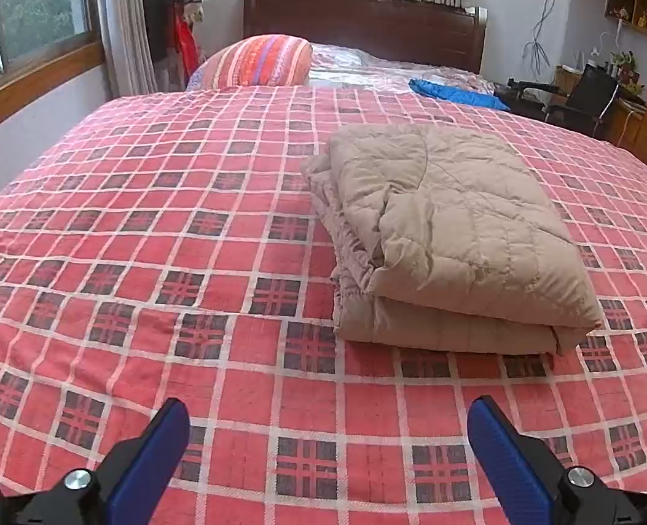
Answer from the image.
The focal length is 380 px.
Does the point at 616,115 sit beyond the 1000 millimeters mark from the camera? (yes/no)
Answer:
Yes.
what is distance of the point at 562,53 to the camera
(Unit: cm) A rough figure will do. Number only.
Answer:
234
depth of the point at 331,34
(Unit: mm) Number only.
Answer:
2555
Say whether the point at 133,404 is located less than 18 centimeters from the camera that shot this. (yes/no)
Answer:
No.
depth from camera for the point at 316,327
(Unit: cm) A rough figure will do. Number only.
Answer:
29
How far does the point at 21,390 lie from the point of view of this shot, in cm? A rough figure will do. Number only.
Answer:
22
